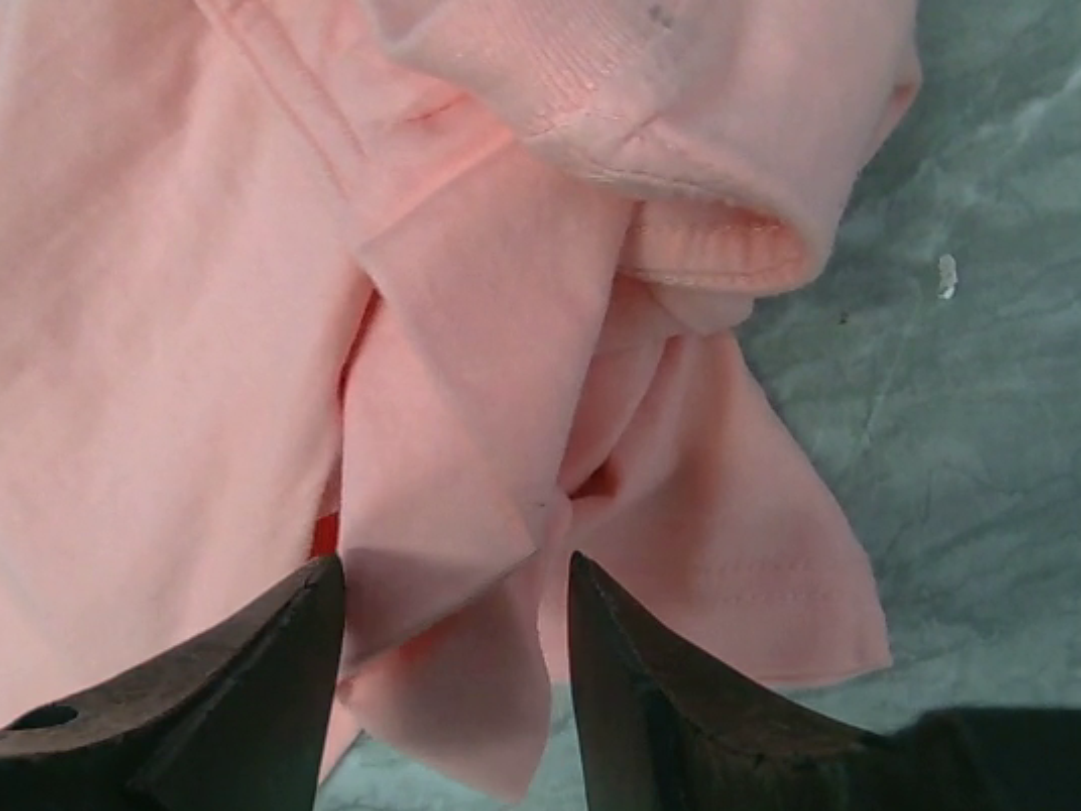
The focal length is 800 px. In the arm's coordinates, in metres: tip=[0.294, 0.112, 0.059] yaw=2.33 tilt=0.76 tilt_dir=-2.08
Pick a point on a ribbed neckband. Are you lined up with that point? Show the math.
Ribbed neckband: at (626, 81)
Going straight down, the gripper lands at: (451, 578)
Error right in the image: about 0.034 m
Error up in the image: about 0.075 m
Image right, in the arm's axes = (cos(yaw), sin(yaw)) = (cos(2.33), sin(2.33)) = (-0.688, 0.725)
Image up, in the arm's axes = (-sin(yaw), cos(yaw)) = (-0.725, -0.688)
Move = error right * image right + error up * image up = 0.034 * (-0.688, 0.725) + 0.075 * (-0.725, -0.688) = (-0.078, -0.027) m
New position = tip + move = (0.294, 0.112) + (-0.078, -0.027) = (0.216, 0.085) m
Distance to move = sqrt((-0.078)^2 + (-0.027)^2) = 0.083 m
Lined up (within 0.02 m)? 0.083 >= 0.02, so no
